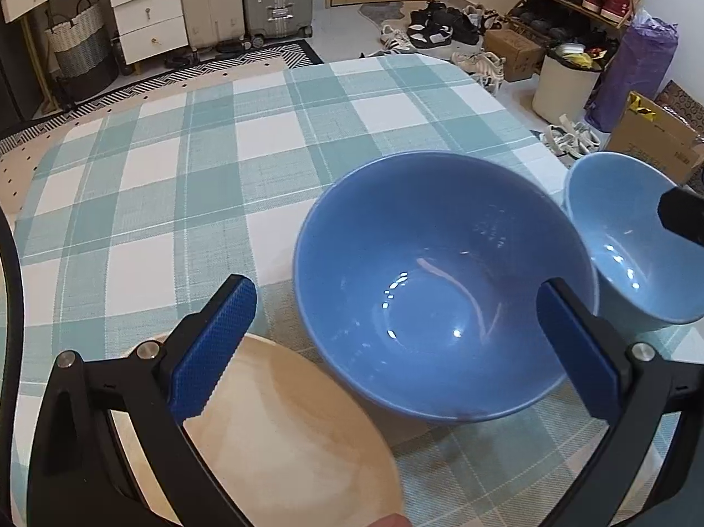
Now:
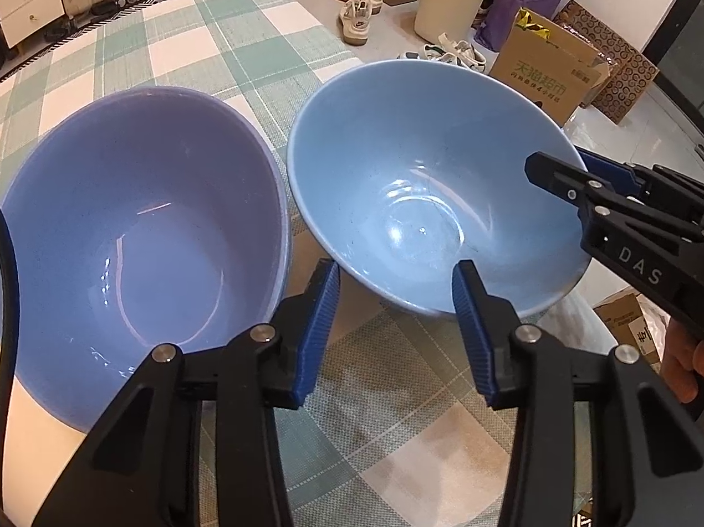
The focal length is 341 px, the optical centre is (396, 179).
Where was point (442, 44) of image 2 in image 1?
[563, 124]
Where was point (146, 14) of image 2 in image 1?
[347, 73]
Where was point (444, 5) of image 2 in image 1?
[564, 87]
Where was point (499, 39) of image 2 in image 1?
[608, 120]
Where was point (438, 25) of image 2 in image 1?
[558, 106]
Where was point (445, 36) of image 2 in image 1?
[566, 117]
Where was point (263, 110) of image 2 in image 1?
hidden
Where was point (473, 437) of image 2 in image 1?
hidden
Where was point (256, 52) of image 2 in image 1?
[469, 131]
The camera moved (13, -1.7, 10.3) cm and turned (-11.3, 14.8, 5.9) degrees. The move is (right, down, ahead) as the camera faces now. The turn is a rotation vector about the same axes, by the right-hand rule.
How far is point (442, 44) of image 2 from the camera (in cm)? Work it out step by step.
Same point in image 1: (563, 124)
Lens distortion: too large to triangulate
Depth ≈ 140.8 cm
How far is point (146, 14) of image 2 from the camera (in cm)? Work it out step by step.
Same point in image 1: (347, 73)
Lens distortion: too large to triangulate
Depth ≈ 34.7 cm
